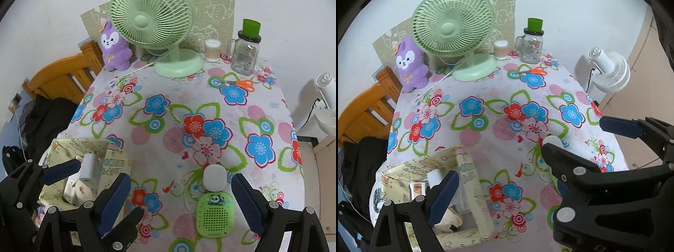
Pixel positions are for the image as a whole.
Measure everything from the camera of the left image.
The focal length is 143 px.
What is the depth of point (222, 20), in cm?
36.7
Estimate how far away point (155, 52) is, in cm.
52.3
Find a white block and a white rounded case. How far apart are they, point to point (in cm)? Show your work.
White block: at (89, 168), depth ≈ 22.4 cm
White rounded case: at (214, 177), depth ≈ 26.2 cm
Difference in the image plane ≈ 23.7 cm
Depth difference = 26.2 - 22.4 = 3.8 cm
Total distance = sqrt(difference in the image plane^2 + depth difference^2) = sqrt(23.7^2 + 3.8^2) = 24.0 cm
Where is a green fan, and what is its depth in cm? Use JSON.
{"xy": [154, 22], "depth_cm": 23.3}
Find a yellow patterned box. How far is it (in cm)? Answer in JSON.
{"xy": [114, 163], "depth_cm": 23.0}
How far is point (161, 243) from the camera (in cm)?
22.1
